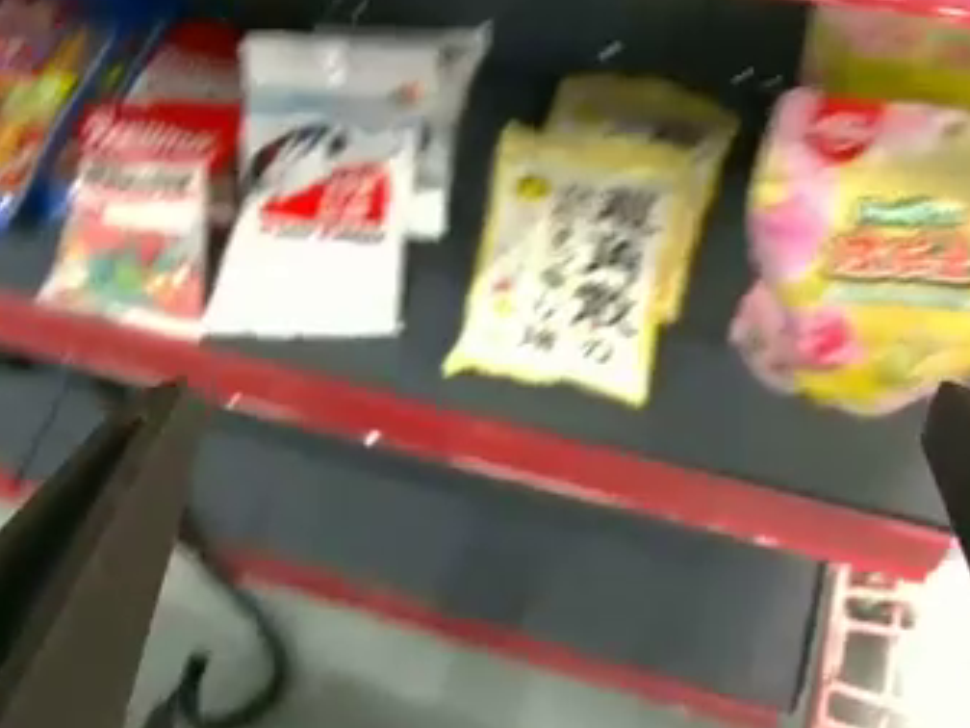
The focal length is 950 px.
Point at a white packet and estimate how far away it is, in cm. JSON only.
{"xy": [336, 88], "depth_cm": 65.6}
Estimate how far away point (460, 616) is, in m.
0.976
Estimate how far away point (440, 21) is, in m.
0.710
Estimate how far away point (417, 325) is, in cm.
63.7
